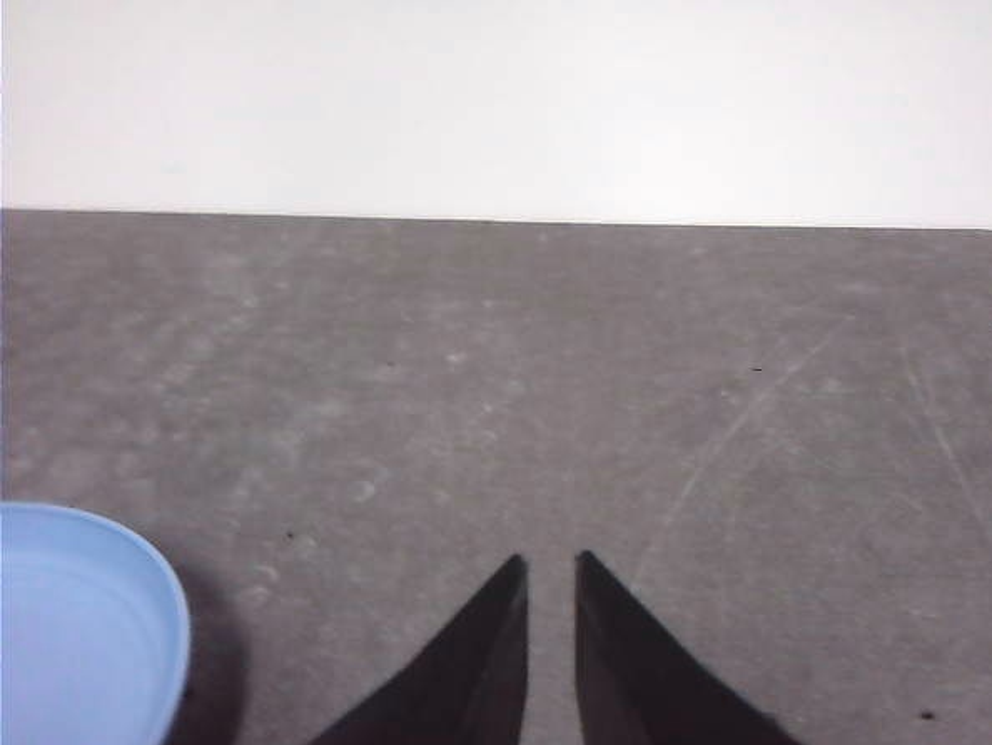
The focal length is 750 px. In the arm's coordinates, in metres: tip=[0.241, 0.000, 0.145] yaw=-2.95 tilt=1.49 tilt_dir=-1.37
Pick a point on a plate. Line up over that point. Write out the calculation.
Plate: at (75, 642)
Where the gripper would land: below the image
Gap right in the image ≈ -0.172 m
Gap up in the image ≈ 0.105 m
Image right, in the arm's axes = (cos(yaw), sin(yaw)) = (cos(-2.95), sin(-2.95)) = (-0.982, -0.190)
Image up, in the arm's axes = (-sin(yaw), cos(yaw)) = (0.190, -0.982)
Move = gap right × image right + gap up × image up = -0.172 × (-0.982, -0.190) + 0.105 × (0.190, -0.982) = (0.189, -0.070) m
New position = tip + move = (0.241, 0.000) + (0.189, -0.070) = (0.430, -0.070) m
Distance to move = √(0.189² + (-0.070)²) = 0.202 m
Lined up before the move (within 0.02 m)? 0.202 ≥ 0.02, so no
